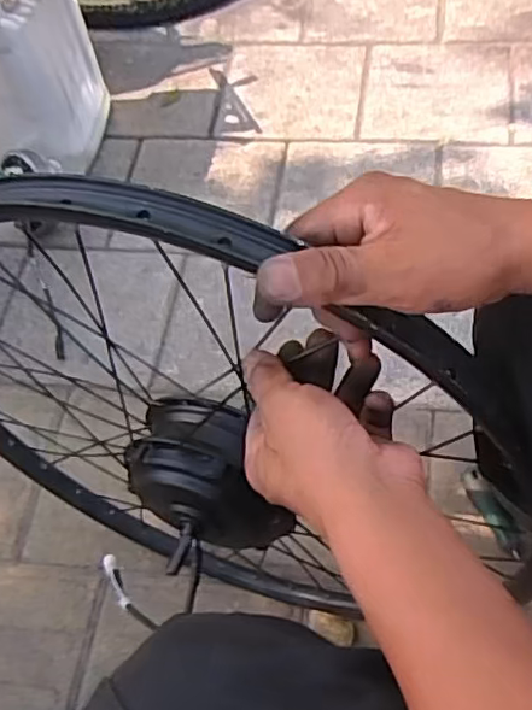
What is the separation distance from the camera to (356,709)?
312mm

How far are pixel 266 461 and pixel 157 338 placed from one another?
0.677m

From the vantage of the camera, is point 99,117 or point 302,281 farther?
point 99,117

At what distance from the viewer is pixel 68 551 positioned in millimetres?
891

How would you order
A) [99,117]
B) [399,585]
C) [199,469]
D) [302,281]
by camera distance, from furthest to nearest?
[99,117]
[199,469]
[302,281]
[399,585]

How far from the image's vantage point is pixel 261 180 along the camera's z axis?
1190 millimetres

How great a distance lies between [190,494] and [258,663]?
0.244 metres

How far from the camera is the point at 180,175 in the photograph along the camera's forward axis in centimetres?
120.3

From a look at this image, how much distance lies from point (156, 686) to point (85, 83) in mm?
1063

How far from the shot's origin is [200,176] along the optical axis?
1.207 metres

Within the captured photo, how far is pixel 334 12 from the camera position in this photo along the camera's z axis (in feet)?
4.653

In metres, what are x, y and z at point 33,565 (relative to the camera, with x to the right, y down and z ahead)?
(-0.287, 0.264, 0.886)

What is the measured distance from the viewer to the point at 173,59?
4.533ft

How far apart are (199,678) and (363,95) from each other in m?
1.149

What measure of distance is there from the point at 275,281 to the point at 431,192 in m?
0.094

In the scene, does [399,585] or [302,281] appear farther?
[302,281]

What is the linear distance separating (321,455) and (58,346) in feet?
2.509

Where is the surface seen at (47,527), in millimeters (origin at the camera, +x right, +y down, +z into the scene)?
(-275, 222, 913)

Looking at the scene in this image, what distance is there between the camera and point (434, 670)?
29.3 centimetres

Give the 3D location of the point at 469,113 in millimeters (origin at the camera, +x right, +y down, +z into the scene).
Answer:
(342, -393, 1240)

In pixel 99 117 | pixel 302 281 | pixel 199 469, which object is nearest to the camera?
pixel 302 281

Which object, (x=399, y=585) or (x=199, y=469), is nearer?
(x=399, y=585)

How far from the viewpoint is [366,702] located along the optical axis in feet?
1.042
